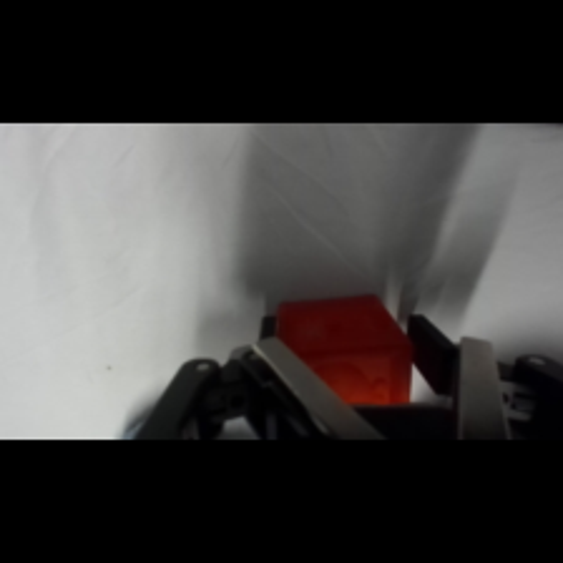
the red cube at pixel (343, 345) depth from viewpoint	12.3 cm
pixel (26, 189) camera distance	14.8 cm
pixel (51, 297) z-depth	16.6 cm
lens-to-pixel (443, 177) distance	14.6 cm
pixel (89, 322) depth value	17.0 cm
